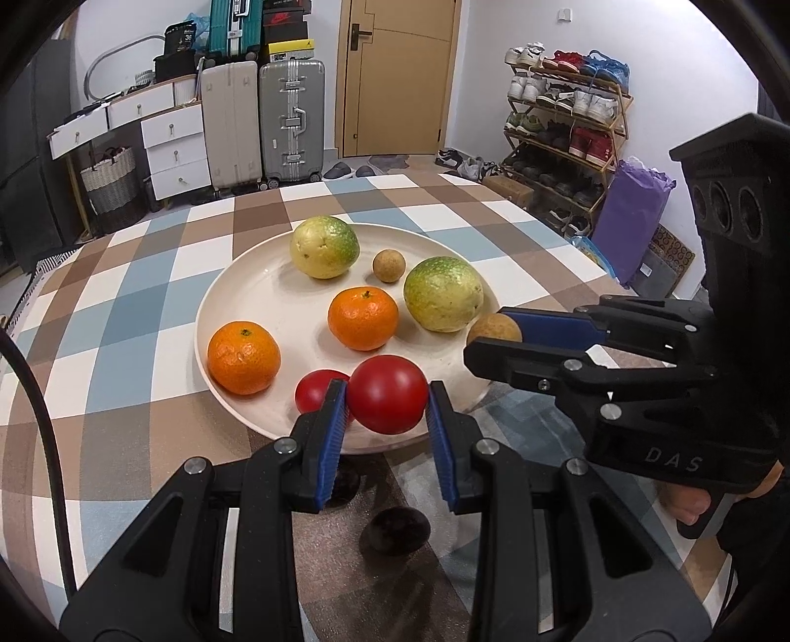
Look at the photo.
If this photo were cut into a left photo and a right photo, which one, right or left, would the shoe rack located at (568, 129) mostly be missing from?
left

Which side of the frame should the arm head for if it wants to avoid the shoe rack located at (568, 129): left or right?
left

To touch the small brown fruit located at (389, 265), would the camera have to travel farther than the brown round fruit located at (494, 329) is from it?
yes

